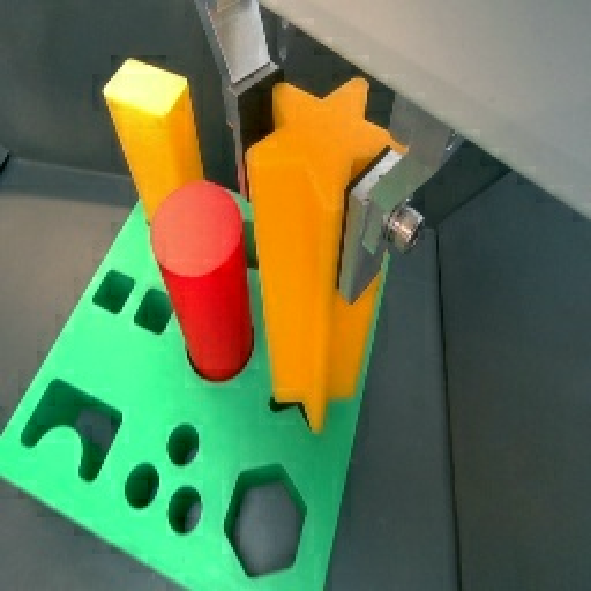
Distance from camera to the board at (93, 393): does it exceed 11 centimeters? Yes or no?
Yes

Determine whether the spot at pixel (51, 435) is positioned at a distance of less than 16 centimeters from the camera. Yes or no?
No

From this vantage point, how far off is the spot at pixel (98, 245)? I need it in centimeters.
37.3

Tell me how far into the scene the spot at pixel (536, 102) sits, measured from the camera. I need it in centimeters.
6.0

What's the depth to the spot at pixel (289, 425)? I need it in centimeters.
25.4

Estimate the distance between the camera and the spot at pixel (171, 266). I need it in centimeters.
18.4

